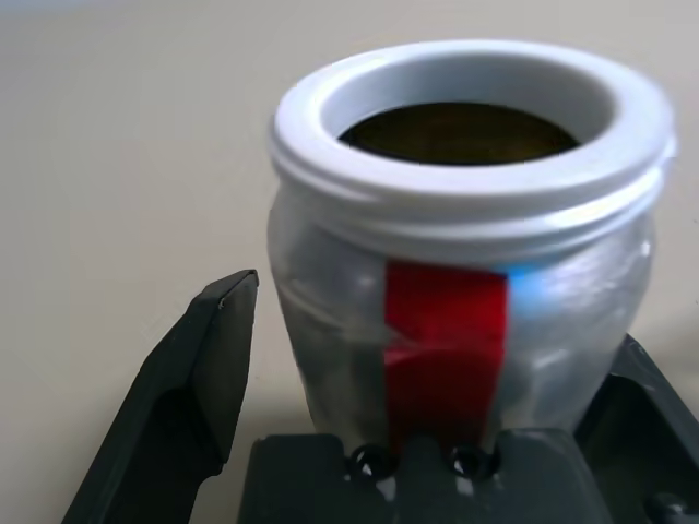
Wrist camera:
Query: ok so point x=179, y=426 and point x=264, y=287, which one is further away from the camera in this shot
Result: point x=264, y=287
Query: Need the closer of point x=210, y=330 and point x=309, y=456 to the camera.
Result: point x=309, y=456
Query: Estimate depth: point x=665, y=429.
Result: 6.5 cm
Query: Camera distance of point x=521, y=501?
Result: 5.4 cm
